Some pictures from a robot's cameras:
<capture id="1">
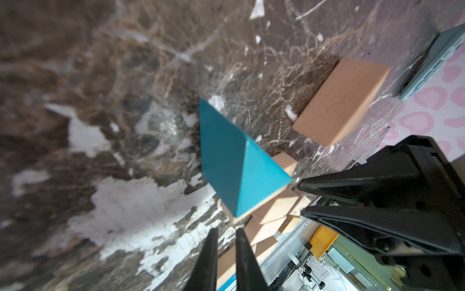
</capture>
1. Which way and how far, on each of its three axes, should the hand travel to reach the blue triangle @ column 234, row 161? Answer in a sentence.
To touch the blue triangle @ column 234, row 161, the robot must shift its gripper 0.002 m right, 0.058 m up and 0.015 m back.
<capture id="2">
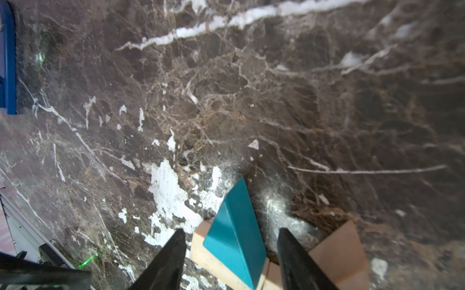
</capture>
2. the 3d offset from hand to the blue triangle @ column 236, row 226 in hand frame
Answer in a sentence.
In gripper coordinates, the offset from the fingertips to the blue triangle @ column 236, row 226 is 0.003 m right, 0.008 m up and 0.001 m forward.
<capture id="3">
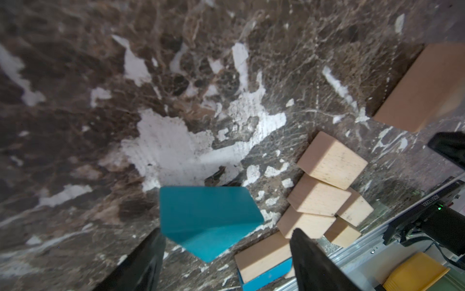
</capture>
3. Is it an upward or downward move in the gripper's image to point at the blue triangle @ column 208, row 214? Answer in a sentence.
To be aimed dead at the blue triangle @ column 208, row 214, I should move in my camera view up.
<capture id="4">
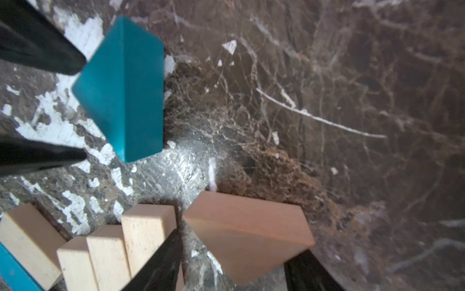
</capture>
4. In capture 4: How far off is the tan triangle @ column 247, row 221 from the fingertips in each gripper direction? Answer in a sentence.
The TCP reaches the tan triangle @ column 247, row 221 after a tool-frame translation of 0.007 m right, 0.026 m up and 0.010 m back.
